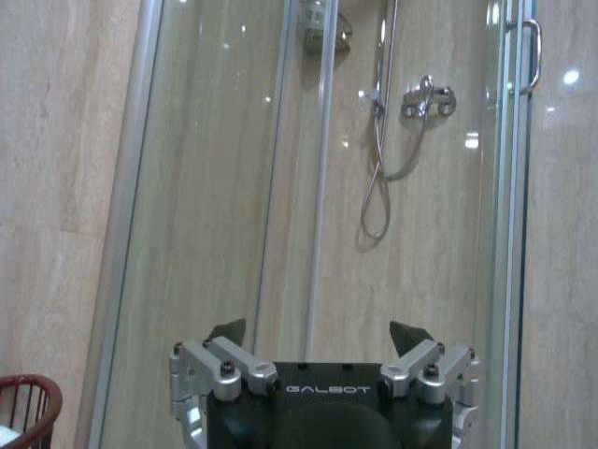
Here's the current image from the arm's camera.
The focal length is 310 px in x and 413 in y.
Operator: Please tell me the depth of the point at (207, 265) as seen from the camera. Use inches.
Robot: roughly 25.8 inches
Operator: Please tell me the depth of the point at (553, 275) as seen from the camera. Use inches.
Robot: roughly 40.7 inches
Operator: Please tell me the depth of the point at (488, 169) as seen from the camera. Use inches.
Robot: roughly 42.4 inches
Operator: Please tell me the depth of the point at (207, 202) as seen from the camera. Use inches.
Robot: roughly 26.6 inches
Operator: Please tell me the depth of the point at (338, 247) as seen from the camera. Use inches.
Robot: roughly 54.4 inches
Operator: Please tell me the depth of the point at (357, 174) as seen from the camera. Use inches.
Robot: roughly 54.6 inches
